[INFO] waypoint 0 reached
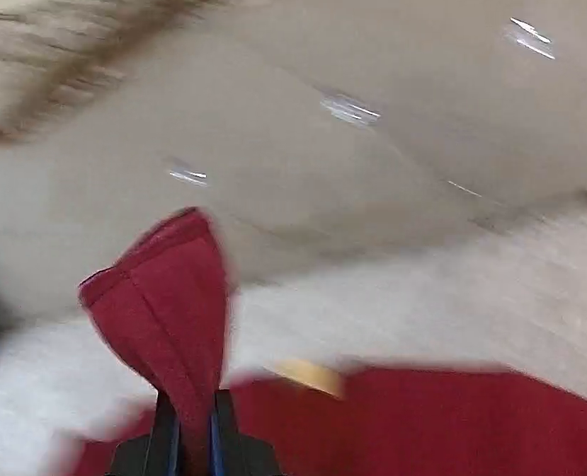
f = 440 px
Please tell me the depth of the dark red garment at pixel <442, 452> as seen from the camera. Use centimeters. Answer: 22.5 cm
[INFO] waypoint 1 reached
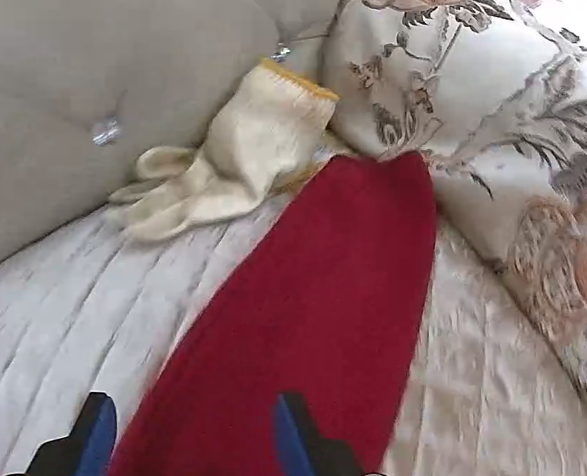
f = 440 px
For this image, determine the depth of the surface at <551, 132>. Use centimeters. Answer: 21.0 cm
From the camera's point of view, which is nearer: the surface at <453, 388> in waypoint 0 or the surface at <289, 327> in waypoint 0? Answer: the surface at <453, 388> in waypoint 0
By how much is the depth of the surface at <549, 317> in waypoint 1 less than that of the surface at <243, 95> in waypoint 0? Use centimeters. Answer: 13.9 cm
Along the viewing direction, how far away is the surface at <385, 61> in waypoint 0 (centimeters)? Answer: 31.5 cm
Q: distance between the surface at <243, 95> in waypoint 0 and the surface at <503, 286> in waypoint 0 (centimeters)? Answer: 26.1 cm
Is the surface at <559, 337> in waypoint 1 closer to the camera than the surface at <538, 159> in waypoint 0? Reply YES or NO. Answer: YES
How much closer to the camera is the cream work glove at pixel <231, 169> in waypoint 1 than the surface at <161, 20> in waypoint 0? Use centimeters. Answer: 5.0 cm
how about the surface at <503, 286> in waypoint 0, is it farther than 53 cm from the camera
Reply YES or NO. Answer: NO
